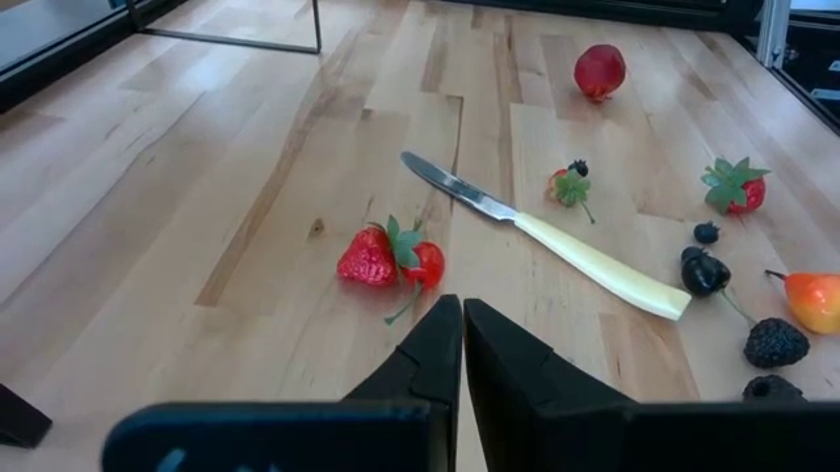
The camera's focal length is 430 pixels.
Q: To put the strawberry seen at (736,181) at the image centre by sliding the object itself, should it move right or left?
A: Left
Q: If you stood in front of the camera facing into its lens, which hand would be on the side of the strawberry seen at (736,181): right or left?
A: Left
